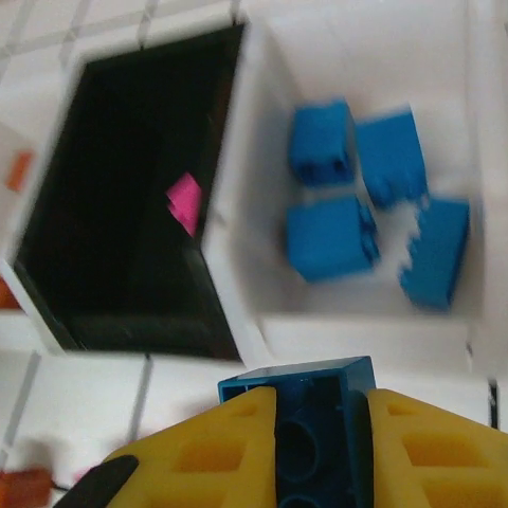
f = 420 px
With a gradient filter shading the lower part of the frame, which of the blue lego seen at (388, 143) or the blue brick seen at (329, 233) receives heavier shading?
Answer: The blue brick.
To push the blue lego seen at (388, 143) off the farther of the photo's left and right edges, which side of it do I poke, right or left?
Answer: Right.
